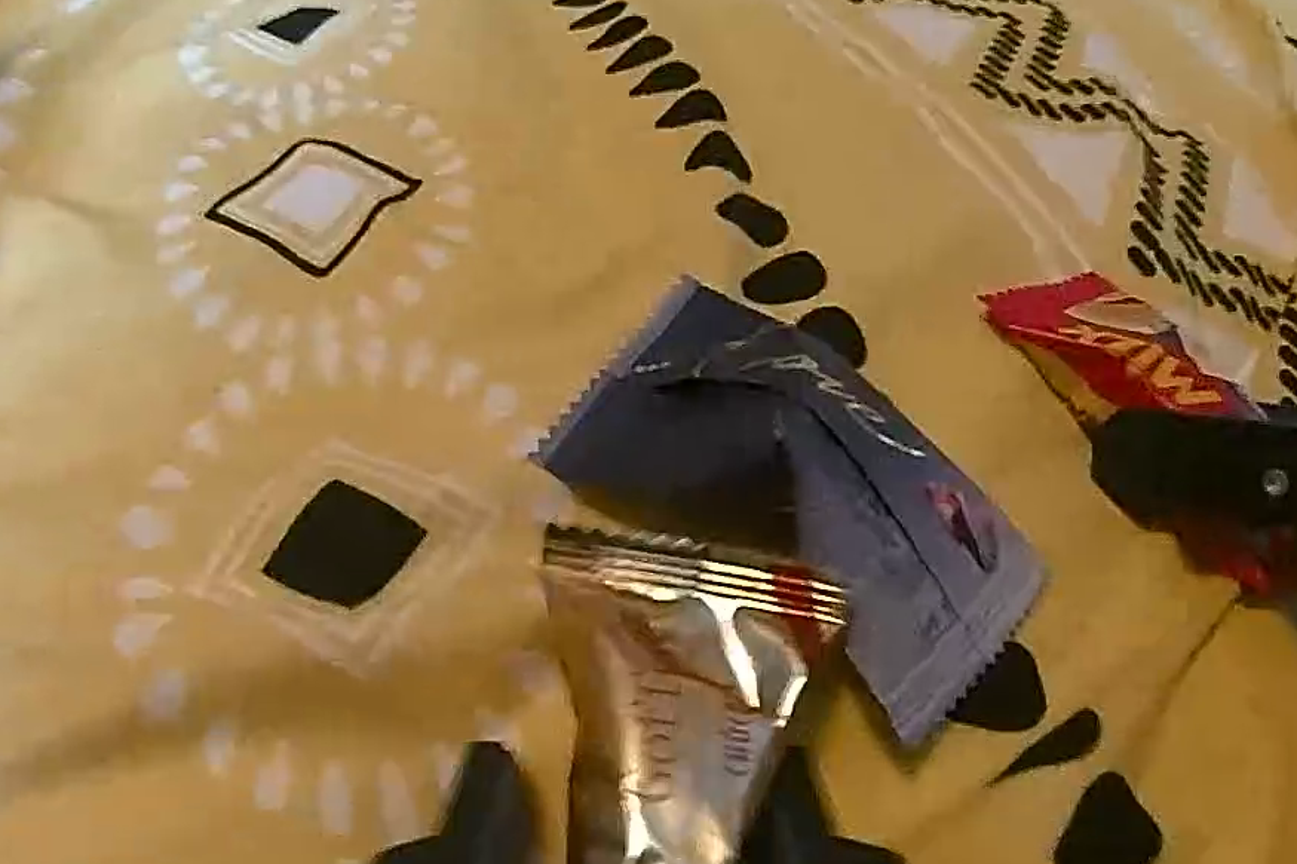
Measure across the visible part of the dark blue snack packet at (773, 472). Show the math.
Physical span ≈ 8.0 cm
Endpoints: (619, 354), (1000, 648)
Span in pixels = sqrt((1000 - 619)^2 + (648 - 354)^2) = 481 px
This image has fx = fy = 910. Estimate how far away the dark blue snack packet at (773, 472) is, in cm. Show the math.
Depth = focal length * physical span / span in pixels = 910 * 8.0 / 481 = 15.1 cm
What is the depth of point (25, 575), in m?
0.128
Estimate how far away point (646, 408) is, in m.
0.147
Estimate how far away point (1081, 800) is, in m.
0.117
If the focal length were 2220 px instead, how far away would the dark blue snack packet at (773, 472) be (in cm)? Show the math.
Depth = focal length * physical span / span in pixels = 2220 * 8.0 / 481 = 36.9 cm
